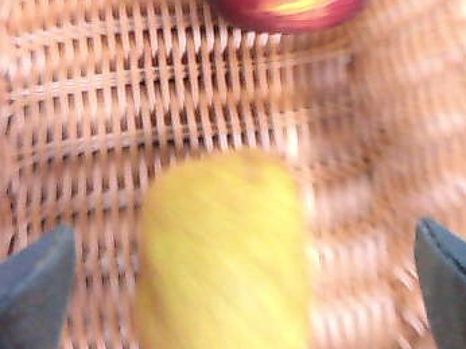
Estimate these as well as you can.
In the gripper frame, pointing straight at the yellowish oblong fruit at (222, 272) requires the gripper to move down.
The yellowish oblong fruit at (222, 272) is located 5 cm from the end effector's fingertips.
